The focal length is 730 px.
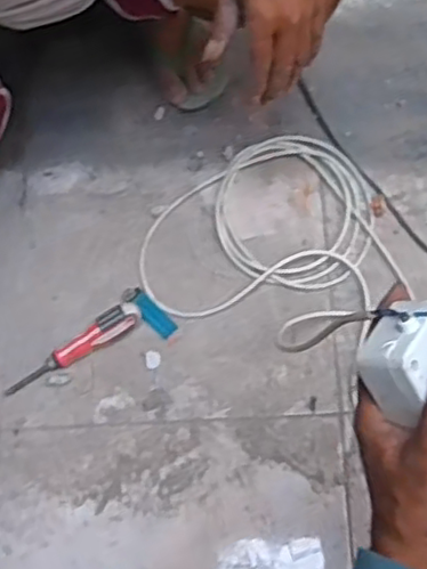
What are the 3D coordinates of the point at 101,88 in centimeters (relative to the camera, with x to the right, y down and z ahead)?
(-15.2, -26.7, 100.1)

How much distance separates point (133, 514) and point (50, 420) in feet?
0.49

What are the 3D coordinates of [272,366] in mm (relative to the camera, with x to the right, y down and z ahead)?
(70, 97, 864)

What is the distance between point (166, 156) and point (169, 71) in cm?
12.1

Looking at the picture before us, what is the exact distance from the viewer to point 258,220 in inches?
36.59

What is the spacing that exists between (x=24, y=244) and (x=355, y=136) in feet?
1.50

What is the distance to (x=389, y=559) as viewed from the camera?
0.41 meters

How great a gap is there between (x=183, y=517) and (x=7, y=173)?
51.0 cm

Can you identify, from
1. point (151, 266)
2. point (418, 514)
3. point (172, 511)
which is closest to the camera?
point (418, 514)

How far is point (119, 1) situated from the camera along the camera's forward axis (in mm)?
828

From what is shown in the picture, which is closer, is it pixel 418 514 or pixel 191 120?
pixel 418 514

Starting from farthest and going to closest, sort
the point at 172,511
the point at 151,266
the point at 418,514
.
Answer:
the point at 151,266, the point at 172,511, the point at 418,514

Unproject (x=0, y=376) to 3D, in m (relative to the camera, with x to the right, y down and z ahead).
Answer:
(-0.253, 0.110, 0.887)

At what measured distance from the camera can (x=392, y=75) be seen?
3.284 feet

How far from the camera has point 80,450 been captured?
849 mm

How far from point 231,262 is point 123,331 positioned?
0.514 feet

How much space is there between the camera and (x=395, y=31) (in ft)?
3.36

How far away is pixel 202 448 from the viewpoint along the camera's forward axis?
83.7 centimetres

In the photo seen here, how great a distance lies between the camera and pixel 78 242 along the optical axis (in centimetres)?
95.3

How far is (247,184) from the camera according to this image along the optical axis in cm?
95.5

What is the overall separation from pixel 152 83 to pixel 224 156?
145 millimetres

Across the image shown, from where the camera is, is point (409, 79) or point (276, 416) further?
point (409, 79)
